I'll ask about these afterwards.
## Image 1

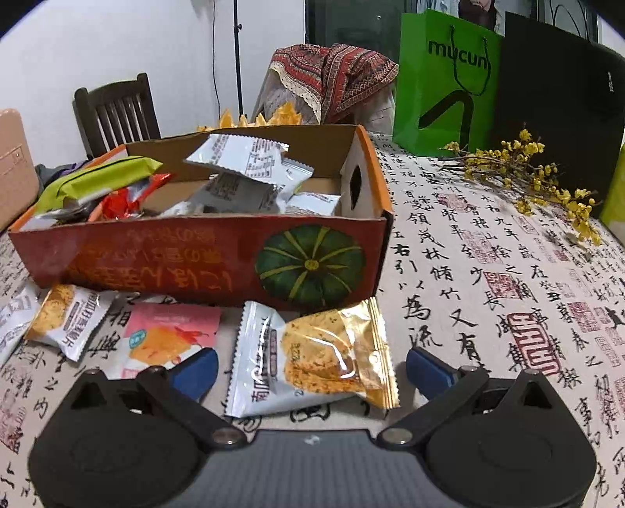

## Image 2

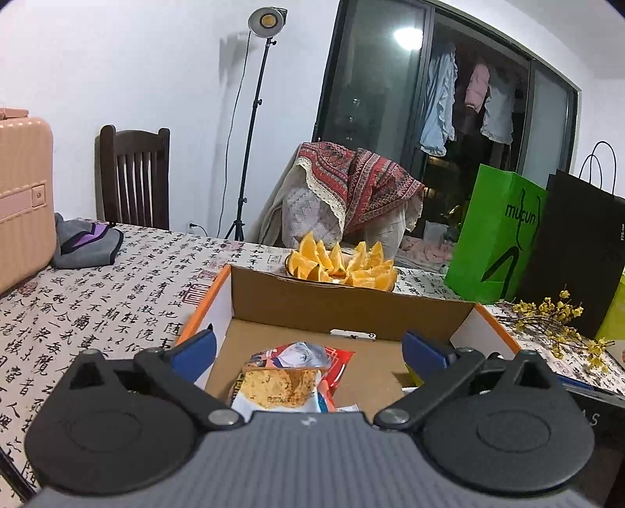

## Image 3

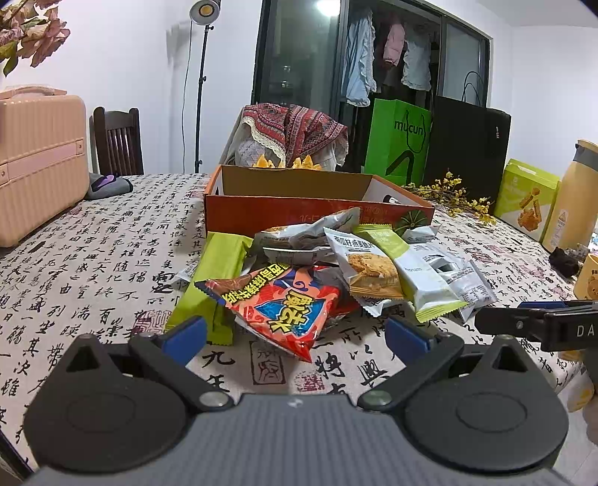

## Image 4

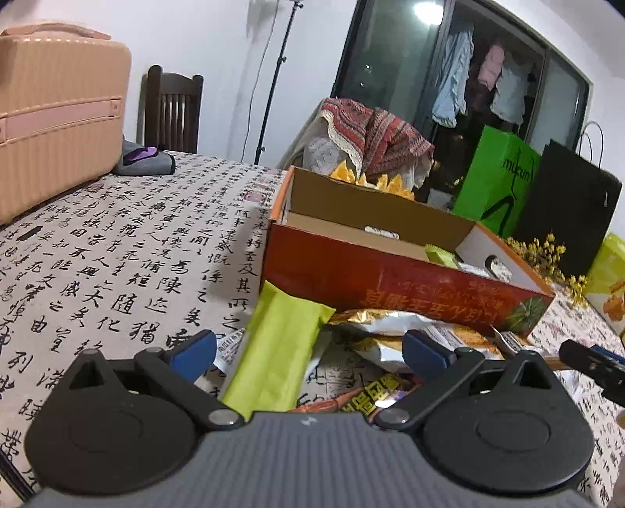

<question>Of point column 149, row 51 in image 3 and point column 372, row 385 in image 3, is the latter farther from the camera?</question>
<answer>no</answer>
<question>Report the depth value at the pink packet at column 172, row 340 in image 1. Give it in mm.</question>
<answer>about 159 millimetres</answer>
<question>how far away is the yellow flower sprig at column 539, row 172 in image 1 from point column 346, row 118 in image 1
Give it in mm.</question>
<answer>about 833 millimetres</answer>
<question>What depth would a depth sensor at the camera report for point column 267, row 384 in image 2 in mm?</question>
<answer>about 176 millimetres</answer>
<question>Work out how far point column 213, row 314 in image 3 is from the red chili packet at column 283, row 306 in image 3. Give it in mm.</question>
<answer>about 54 millimetres</answer>
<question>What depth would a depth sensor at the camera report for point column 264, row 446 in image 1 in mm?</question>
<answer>about 53 millimetres</answer>
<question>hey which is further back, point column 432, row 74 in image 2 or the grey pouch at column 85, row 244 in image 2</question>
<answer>point column 432, row 74 in image 2</answer>
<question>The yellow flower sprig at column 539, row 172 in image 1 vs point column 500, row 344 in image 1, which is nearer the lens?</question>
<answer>point column 500, row 344 in image 1</answer>
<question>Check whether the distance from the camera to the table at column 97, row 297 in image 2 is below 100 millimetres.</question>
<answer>no</answer>
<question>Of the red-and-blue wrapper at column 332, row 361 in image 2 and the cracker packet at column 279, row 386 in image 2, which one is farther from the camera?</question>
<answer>the red-and-blue wrapper</answer>
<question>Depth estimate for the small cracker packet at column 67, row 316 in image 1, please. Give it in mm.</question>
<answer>about 153 millimetres</answer>
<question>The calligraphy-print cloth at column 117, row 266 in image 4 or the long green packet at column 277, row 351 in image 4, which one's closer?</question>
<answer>the long green packet</answer>
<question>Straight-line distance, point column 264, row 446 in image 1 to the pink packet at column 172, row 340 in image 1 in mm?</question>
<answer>about 130 millimetres</answer>
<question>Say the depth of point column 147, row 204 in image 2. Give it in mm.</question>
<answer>about 892 millimetres</answer>
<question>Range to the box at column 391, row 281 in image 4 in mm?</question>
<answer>about 235 millimetres</answer>
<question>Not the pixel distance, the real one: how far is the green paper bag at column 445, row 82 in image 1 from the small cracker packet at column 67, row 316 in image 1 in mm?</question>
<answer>about 561 millimetres</answer>
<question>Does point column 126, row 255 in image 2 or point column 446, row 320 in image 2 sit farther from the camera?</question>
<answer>point column 126, row 255 in image 2</answer>
